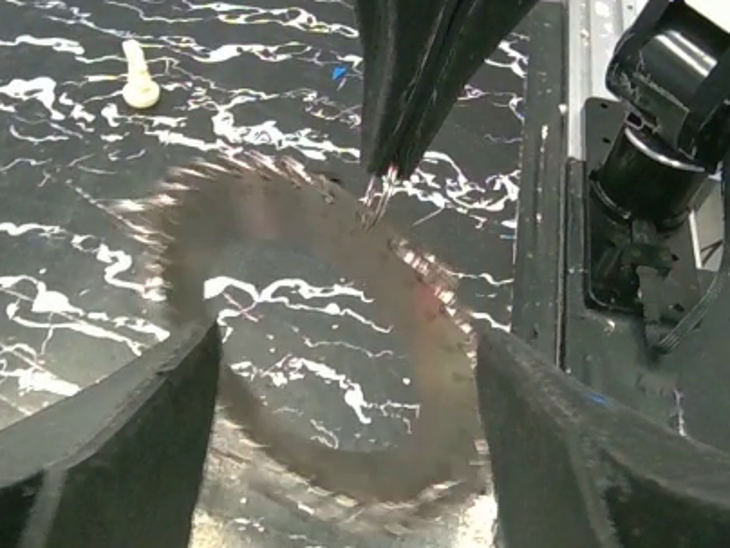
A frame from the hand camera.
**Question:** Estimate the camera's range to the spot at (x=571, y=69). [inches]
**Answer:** about 22.8 inches

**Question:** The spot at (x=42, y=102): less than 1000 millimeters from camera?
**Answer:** yep

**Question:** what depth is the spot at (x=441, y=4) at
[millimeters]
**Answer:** about 138 millimeters

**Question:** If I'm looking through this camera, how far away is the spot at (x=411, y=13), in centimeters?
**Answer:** about 14.0 centimeters

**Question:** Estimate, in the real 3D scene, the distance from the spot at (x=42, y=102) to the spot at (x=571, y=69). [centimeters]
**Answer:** about 40.8 centimeters

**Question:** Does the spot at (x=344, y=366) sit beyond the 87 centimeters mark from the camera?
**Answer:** nope

